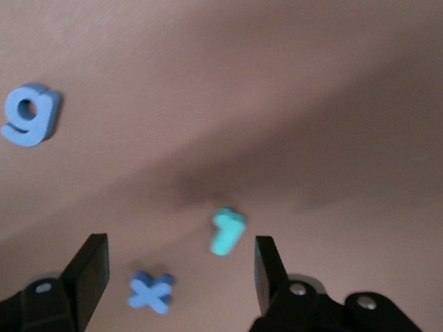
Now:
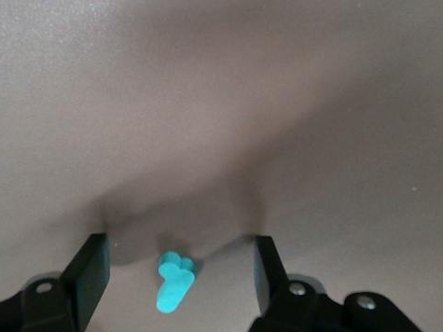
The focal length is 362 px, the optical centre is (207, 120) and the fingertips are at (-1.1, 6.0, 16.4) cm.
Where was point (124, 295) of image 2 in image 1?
[186, 241]
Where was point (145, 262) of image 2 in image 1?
[203, 214]
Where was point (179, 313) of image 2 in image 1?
[231, 256]
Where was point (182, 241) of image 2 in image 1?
[233, 199]
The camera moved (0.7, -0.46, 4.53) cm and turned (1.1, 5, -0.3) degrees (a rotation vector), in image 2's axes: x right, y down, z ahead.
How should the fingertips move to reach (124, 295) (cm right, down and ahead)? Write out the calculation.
Match in image 1: (186, 241)
Lens distortion: small
With the camera's turn undone = (186, 241) rotated by (-1.1, -5, 0.3) degrees = (153, 250)
Disparity in y = 250 − 295 = -45 px
Pixels from centre = 250 − 120 = 130 px
Depth = (focal length × move down − pixels from centre × move ahead) / disparity = (362 × (-0.46) − 130 × 4.53) / (-45) = (-166.52 − 588.9) / (-45) = -755.42 / (-45) = 16.8 cm
Right of the camera = (x − centre x) × depth / focal length = (124 − 207) × 16.8 / 362 = -3.9 cm
Down from the camera = (y − centre y) × depth / focal length = (295 − 120) × 16.8 / 362 = 8.1 cm
From the fingertips = (right, down, depth) − fingertips = (-3.9, 8.1, 16.8) − (-1.1, 6.0, 16.4) = (-2.8, 2.1, 0.4) cm
Would closing now pinch that exact spot? no
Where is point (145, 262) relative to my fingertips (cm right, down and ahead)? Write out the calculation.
Match in image 1: (203, 214)
Lens distortion: small
With the camera's turn undone = (203, 214) rotated by (-1.1, -5, 0.3) degrees = (171, 222)
Disparity in y = 222 − 262 = -40 px
Pixels from centre = 222 − 120 = 102 px
Depth = (focal length × move down − pixels from centre × move ahead) / disparity = (362 × (-0.46) − 102 × 4.53) / (-40) = (-166.52 − 462.06) / (-40) = -628.58 / (-40) = 15.7 cm
Right of the camera = (x − centre x) × depth / focal length = (145 − 207) × 15.7 / 362 = -2.7 cm
Down from the camera = (y − centre y) × depth / focal length = (262 − 120) × 15.7 / 362 = 6.2 cm
From the fingertips = (right, down, depth) − fingertips = (-2.7, 6.2, 15.7) − (-1.1, 6.0, 16.4) = (-1.6, 0.2, -0.7) cm
Would closing now pinch that exact spot? yes
